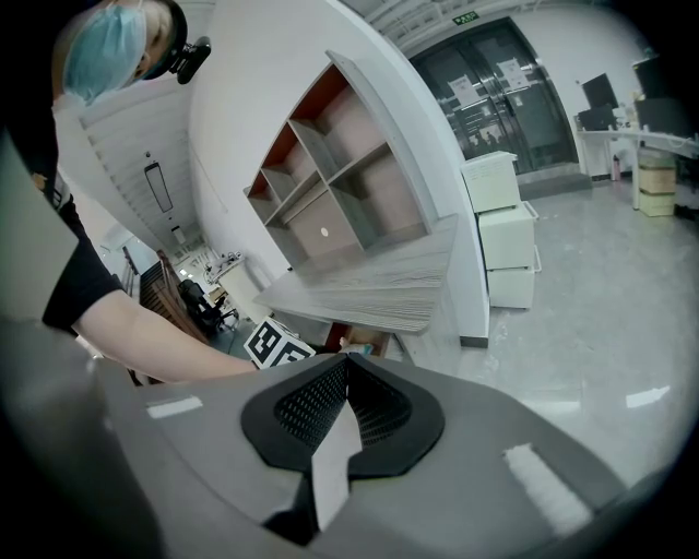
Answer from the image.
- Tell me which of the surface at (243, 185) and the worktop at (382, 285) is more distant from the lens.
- The surface at (243, 185).
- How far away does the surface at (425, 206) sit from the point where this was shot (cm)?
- 40.8 cm.
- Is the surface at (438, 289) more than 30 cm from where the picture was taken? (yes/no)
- No.
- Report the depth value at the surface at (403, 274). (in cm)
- 31.6 cm.
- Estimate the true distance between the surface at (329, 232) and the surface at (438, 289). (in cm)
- 69.1 cm.
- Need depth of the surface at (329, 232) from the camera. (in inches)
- 32.7 in.
